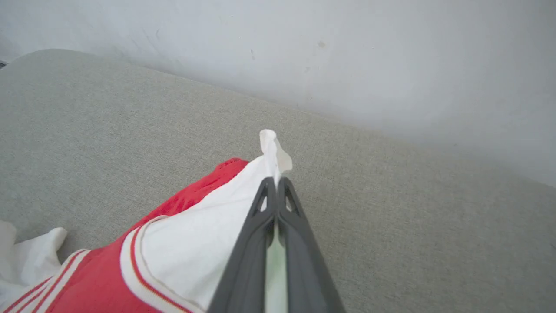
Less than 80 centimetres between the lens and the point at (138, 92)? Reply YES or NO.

YES

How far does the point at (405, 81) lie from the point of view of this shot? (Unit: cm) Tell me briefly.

29.1 centimetres, roughly.

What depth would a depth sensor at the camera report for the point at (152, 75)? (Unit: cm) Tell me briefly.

Depth: 36.5 centimetres.

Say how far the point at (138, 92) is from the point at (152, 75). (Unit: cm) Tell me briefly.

4.8 centimetres

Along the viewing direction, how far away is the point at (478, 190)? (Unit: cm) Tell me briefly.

Maybe 23.9 centimetres.

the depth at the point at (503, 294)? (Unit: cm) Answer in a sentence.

That's 18.1 centimetres.

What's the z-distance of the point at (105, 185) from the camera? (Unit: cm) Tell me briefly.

Around 24.0 centimetres.

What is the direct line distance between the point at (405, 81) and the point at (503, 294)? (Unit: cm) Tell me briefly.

About 25.5 centimetres, straight-line.

